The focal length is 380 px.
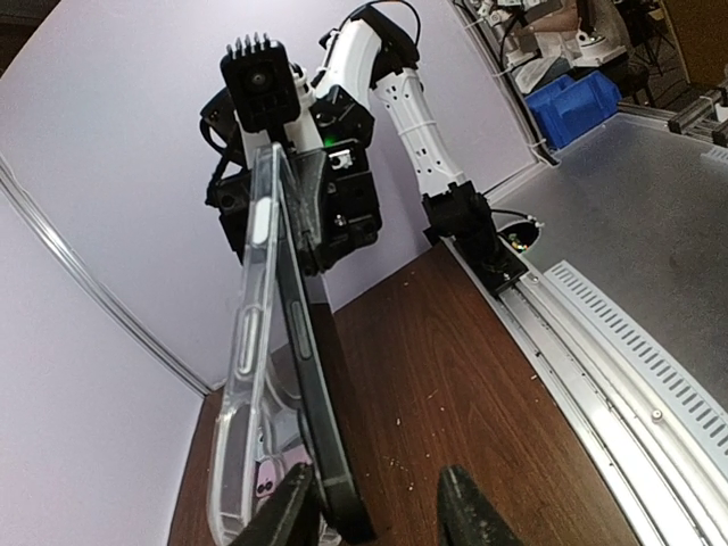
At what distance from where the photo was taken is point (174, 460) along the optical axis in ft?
2.36

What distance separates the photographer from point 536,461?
0.33 meters

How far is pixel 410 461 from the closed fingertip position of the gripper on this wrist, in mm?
367

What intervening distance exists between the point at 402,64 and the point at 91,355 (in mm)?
836

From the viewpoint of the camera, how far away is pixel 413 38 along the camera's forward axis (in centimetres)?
62.8

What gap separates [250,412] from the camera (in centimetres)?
8.8

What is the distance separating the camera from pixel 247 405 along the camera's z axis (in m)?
0.09

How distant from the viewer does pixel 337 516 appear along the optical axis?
0.241 ft

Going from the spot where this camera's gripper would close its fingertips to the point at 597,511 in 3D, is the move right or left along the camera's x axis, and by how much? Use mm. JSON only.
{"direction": "right", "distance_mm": 193}

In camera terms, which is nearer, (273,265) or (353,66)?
(273,265)

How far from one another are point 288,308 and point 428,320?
519 millimetres

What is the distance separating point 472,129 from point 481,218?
296mm

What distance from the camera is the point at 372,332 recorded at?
0.67 metres

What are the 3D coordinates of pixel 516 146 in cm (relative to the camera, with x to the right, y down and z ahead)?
(30.8, -29.9, 75.0)

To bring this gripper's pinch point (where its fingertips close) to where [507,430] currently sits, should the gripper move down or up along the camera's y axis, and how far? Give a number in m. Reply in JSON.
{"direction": "down", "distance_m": 0.104}

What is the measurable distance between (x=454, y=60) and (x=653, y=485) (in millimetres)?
747

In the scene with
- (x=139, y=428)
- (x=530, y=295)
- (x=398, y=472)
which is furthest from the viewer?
(x=139, y=428)

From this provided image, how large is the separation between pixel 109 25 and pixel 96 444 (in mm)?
842

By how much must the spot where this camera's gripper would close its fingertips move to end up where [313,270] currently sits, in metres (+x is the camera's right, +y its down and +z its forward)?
(-0.027, -0.060, 0.072)

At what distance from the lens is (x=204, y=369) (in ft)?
3.06

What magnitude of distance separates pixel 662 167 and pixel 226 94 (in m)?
0.65

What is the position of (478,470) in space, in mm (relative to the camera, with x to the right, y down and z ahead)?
(110, 194, 361)

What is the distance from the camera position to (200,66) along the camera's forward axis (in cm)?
61.0

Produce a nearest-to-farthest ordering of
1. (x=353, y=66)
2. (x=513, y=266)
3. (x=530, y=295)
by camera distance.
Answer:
1. (x=353, y=66)
2. (x=530, y=295)
3. (x=513, y=266)

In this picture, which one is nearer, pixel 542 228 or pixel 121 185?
pixel 542 228

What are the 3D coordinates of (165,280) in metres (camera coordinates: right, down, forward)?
(-0.487, -0.011, 0.807)

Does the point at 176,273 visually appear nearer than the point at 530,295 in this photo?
No
